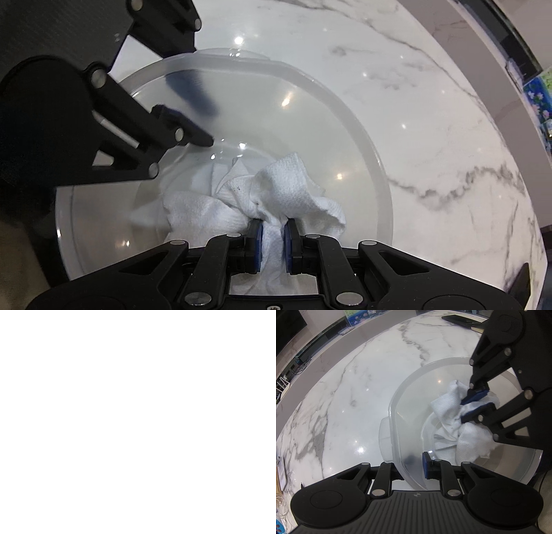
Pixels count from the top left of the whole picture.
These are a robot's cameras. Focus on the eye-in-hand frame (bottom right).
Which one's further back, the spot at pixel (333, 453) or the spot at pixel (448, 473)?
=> That would be the spot at pixel (333, 453).
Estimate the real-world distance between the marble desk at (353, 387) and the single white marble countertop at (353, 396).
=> Roughly 26 millimetres.
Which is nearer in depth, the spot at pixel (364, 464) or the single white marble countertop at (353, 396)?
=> Going with the spot at pixel (364, 464).
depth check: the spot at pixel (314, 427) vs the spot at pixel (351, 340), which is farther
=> The farther one is the spot at pixel (351, 340).
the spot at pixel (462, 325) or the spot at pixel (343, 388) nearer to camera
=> Pretty sure it's the spot at pixel (343, 388).
